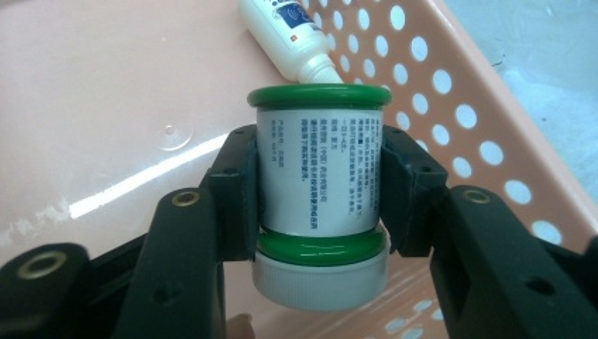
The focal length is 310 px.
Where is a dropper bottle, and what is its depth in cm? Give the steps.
Location: (282, 36)
Edge pixels: (268, 57), (315, 23)
Size in pixels = √((315 − 268)² + (57 − 23)²) = 58 px
True size ≈ 3.0 cm
Distance from the camera = focal length × true size / size in pixels = 310 × 3.0 / 58 = 16.0 cm
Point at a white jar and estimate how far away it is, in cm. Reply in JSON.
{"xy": [319, 181], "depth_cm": 8.6}
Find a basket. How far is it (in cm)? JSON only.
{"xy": [106, 85], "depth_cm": 16.8}
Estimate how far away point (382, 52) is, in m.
0.131
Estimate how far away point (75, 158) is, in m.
0.156
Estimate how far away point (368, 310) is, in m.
0.148
